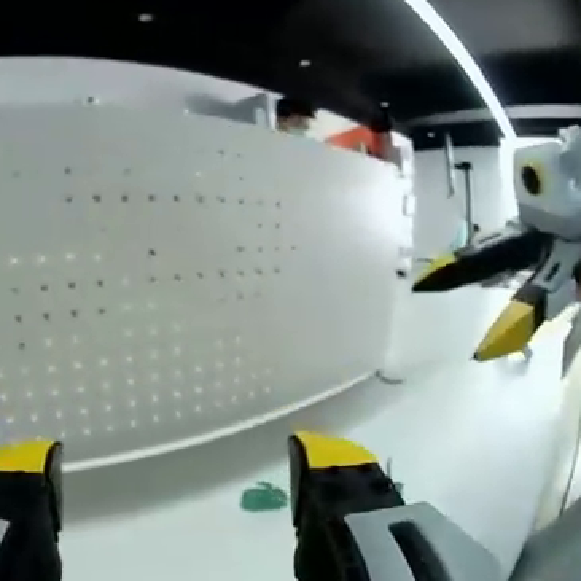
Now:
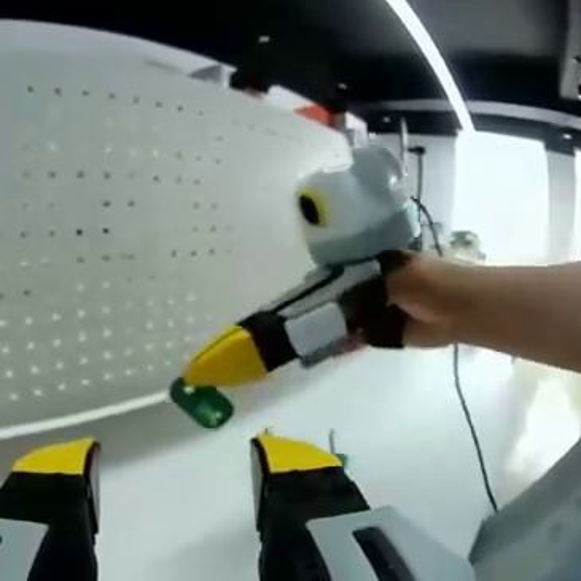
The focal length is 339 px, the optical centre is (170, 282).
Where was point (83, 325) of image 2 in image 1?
[149, 359]
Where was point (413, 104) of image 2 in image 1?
[454, 116]
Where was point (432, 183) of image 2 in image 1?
[480, 199]
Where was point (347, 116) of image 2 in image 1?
[393, 135]
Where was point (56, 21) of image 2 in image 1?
[100, 57]
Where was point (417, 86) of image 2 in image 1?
[457, 97]
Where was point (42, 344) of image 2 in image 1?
[110, 378]
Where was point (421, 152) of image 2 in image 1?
[467, 167]
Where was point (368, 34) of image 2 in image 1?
[403, 47]
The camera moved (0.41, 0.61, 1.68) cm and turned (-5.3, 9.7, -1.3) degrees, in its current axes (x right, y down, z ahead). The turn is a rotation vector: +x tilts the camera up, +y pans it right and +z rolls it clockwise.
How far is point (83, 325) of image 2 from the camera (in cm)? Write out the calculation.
Match in image 1: (149, 359)
Lens distortion: small
With the camera's turn undone = (149, 359) rotated by (5.3, -9.7, 1.3) degrees = (90, 327)
Parallax in x = 90 - 83 = 7 px, too small to triangulate
Depth by eye ≈ 32.0 cm
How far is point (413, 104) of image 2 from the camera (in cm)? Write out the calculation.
Match in image 1: (454, 116)
Lens distortion: too large to triangulate
Depth by eye ≈ 328.0 cm
